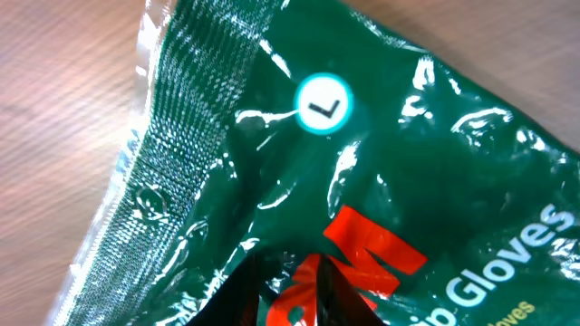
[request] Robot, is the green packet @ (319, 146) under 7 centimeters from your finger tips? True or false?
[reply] true
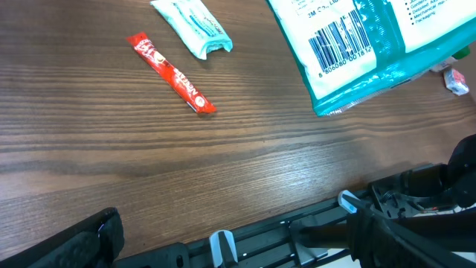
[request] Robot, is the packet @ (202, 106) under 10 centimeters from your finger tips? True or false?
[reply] false
